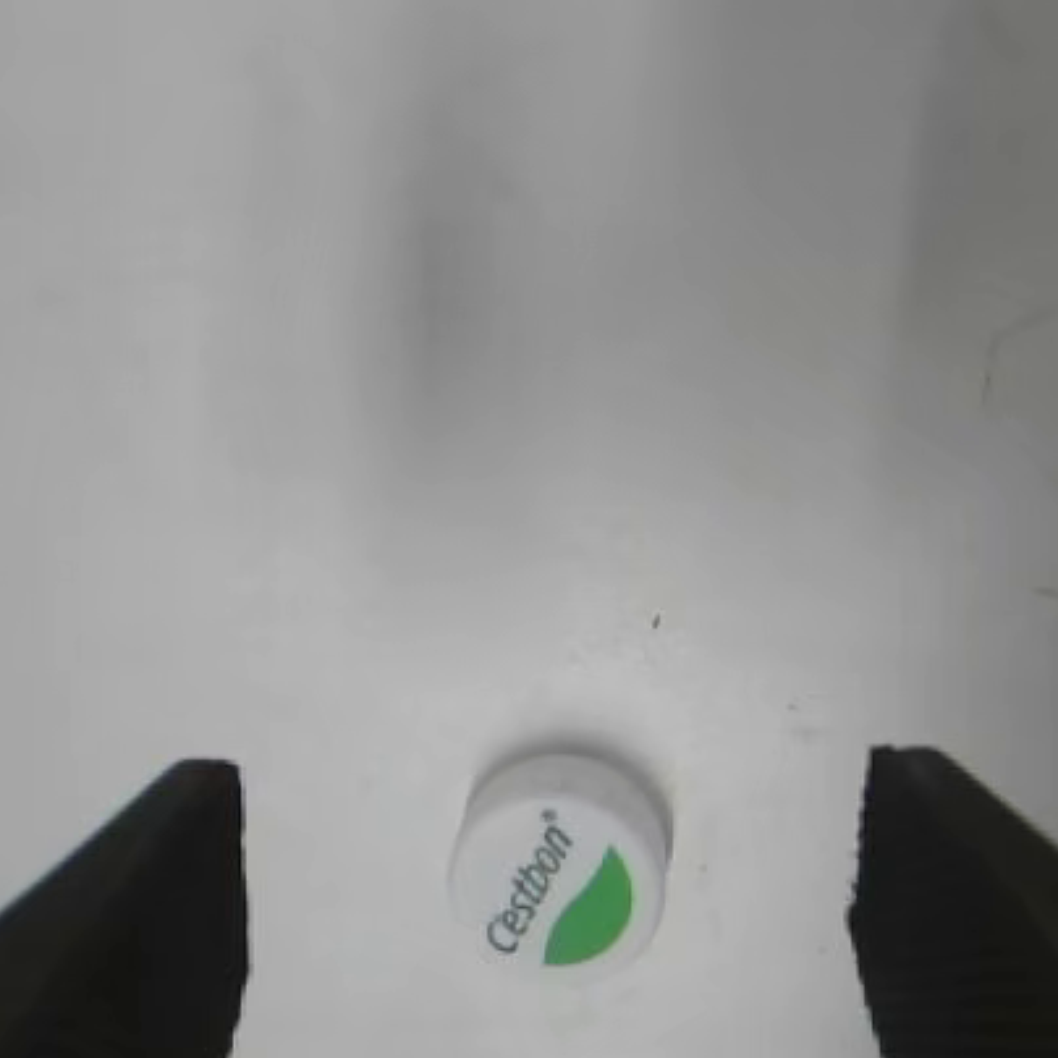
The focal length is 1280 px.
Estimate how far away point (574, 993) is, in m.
0.203
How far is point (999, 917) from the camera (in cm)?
8.8
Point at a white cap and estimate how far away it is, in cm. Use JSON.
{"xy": [564, 849], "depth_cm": 18.5}
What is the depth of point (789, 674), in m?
0.182
